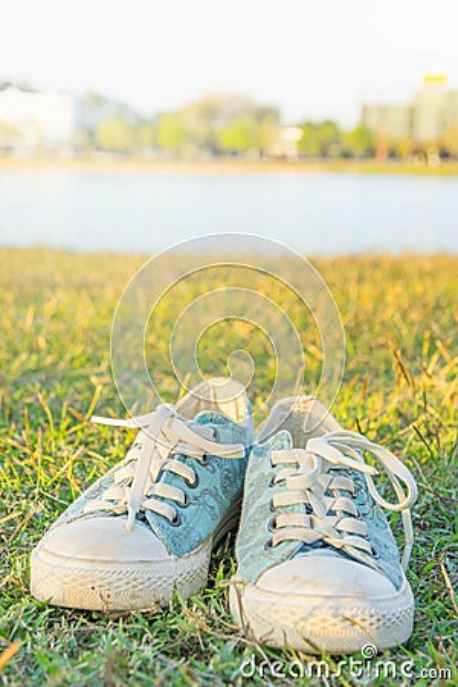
Query: Say whether the blue canvas sneaker near (x=321, y=538) is located less than 2000mm from the camera that shot this. (Y/N)
Result: Y.
Query: I'd like to know the distance between the blue canvas sneaker near (x=321, y=538) and the white rubber toe cap near (x=325, y=579). (Unit: millimetres)
Result: About 40mm.
Query: What distance separates the white rubber toe cap near (x=325, y=579) from the camera (millimetres)?
Result: About 824mm.
Query: Estimate the distance from the camera to the pair of sneakers. (Unit: millimetres)
Result: About 860mm.
Query: distance from the spot at (x=17, y=579) to the pair of sneakers near (x=278, y=538) (millimetres)?
Result: About 170mm.
